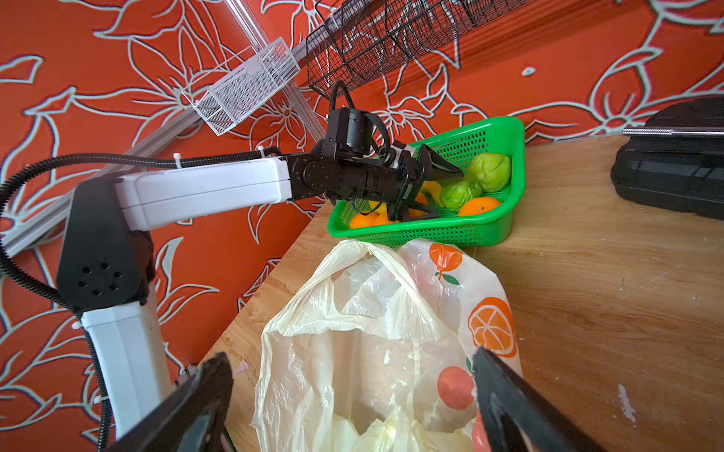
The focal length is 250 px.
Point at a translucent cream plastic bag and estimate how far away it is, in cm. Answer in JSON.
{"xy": [370, 344], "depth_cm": 41.3}
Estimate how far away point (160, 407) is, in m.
0.067
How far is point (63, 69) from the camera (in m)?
0.503
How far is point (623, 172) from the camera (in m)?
0.330
